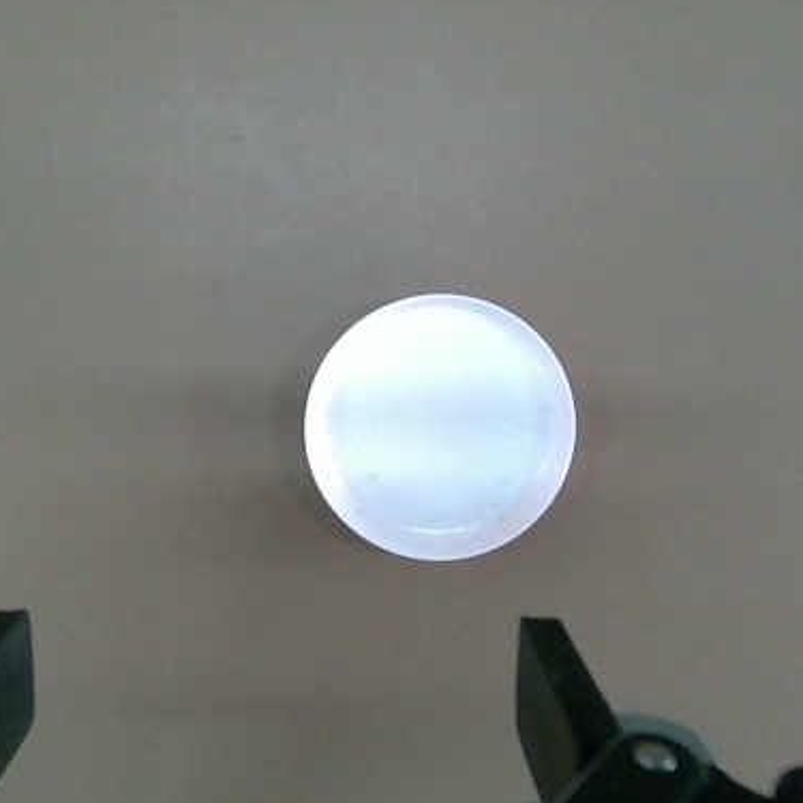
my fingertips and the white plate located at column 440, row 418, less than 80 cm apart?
yes

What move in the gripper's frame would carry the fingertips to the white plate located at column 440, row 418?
8.7 cm to the right, 4.7 cm down, 41.3 cm forward

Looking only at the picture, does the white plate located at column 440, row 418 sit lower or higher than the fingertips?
higher

